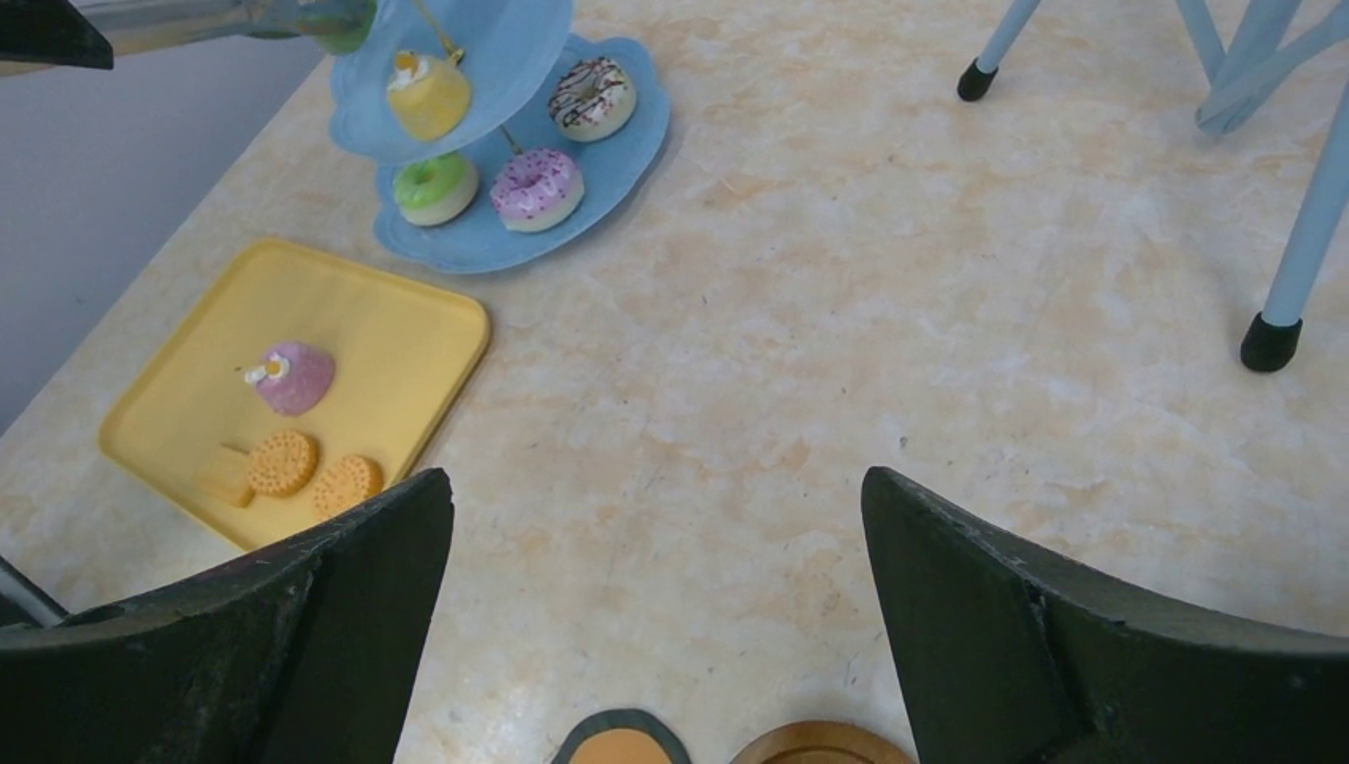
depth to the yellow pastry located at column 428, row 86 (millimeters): 444
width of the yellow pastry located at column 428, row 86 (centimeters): 5.1
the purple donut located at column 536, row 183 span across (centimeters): 6.8
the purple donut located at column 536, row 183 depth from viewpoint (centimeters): 49.8
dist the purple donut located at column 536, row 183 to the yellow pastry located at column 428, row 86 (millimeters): 94
